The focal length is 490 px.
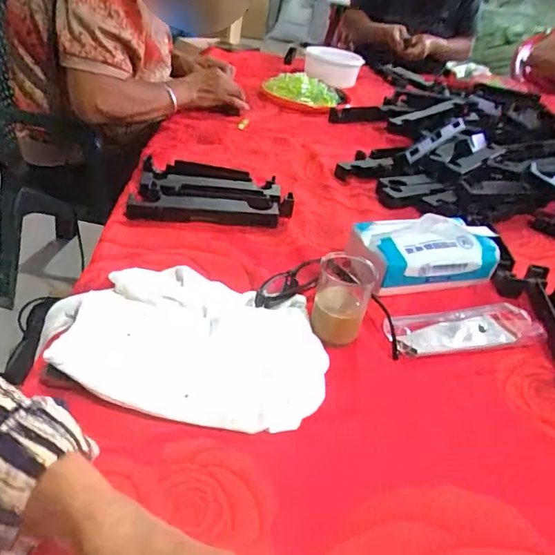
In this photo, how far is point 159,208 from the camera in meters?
0.636

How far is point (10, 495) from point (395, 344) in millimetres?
348

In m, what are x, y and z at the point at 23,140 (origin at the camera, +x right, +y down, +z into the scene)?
(-0.484, -0.261, 0.923)

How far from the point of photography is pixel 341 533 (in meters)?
0.321

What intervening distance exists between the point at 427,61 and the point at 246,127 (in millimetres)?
879

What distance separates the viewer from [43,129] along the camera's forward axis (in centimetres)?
90.3

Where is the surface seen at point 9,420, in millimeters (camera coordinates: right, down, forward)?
(-146, 78, 265)

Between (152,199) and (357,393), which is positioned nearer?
(357,393)

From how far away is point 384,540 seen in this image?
321 millimetres

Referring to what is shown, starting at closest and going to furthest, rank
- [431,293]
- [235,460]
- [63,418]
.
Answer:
[63,418]
[235,460]
[431,293]

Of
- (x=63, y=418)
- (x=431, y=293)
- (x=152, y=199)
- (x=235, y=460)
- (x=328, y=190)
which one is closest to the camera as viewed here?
(x=63, y=418)

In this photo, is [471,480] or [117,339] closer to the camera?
[471,480]

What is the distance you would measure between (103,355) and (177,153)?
509 millimetres

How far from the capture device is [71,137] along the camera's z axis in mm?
905

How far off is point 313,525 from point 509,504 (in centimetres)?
14.7

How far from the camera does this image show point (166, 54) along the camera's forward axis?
0.982 m

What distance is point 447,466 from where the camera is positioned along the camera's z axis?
37.4cm

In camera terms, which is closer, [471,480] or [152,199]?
[471,480]

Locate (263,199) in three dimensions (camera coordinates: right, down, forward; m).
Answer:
(-0.019, -0.106, 0.664)

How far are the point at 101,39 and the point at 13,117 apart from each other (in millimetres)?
293

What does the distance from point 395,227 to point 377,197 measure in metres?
0.220

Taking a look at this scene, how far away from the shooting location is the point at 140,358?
393 mm

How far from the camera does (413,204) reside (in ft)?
2.396
